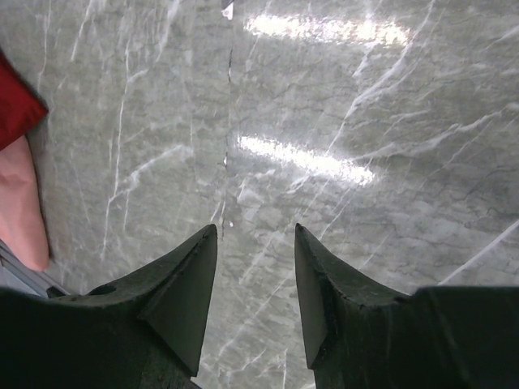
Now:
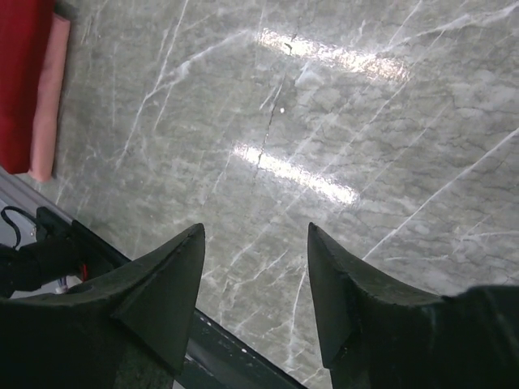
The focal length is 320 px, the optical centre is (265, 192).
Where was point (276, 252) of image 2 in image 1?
[256, 350]
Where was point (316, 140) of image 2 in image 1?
[269, 255]
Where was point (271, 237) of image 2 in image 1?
[248, 336]
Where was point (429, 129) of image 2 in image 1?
[375, 255]
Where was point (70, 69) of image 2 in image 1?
[40, 169]
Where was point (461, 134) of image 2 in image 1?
[409, 262]
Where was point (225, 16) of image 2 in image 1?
[158, 130]
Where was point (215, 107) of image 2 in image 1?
[170, 216]
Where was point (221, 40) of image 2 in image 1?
[160, 153]
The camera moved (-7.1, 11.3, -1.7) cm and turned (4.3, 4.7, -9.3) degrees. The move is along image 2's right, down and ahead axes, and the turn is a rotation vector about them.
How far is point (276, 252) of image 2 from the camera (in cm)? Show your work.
Same point in image 1: (256, 350)
Lens distortion: small
Corrected for the turn = (256, 350) rotated by (-4.3, -4.7, 9.3) degrees = (200, 377)
Parallax in y = 377 - 252 = 125 px
Pixels from centre = 377 - 192 = 185 px
Depth = (focal length × move down - pixels from centre × move ahead) / parallax = (320 × 11.3 - 185 × (-1.7)) / 125 = (3616 - (-314.5)) / 125 = 3930.5 / 125 = 31.4 cm
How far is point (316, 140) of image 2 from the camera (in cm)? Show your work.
Same point in image 1: (269, 255)
Lens distortion: small
Corrected for the turn = (269, 255) rotated by (-4.3, -4.7, 9.3) degrees = (230, 278)
Parallax in y = 278 - 140 = 138 px
Pixels from centre = 278 - 192 = 86 px
Depth = (focal length × move down - pixels from centre × move ahead) / parallax = (320 × 11.3 - 86 × (-1.7)) / 138 = (3616 - (-146.2)) / 138 = 3762.2 / 138 = 27.3 cm
